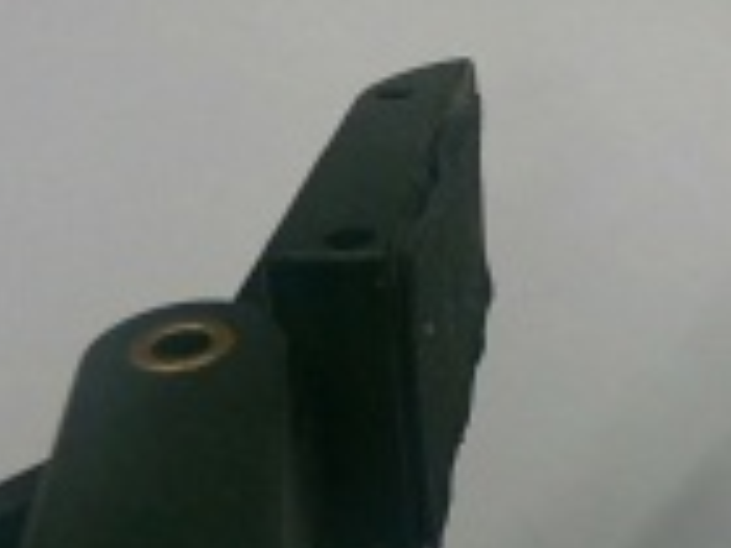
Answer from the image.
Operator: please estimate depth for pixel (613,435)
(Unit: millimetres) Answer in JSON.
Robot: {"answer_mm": 145}
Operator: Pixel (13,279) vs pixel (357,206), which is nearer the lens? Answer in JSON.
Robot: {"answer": "pixel (357,206)"}
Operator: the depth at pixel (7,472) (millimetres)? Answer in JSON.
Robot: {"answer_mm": 155}
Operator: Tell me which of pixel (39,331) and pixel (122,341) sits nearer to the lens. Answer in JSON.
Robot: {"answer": "pixel (122,341)"}
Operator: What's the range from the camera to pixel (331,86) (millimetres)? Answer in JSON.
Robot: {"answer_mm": 190}
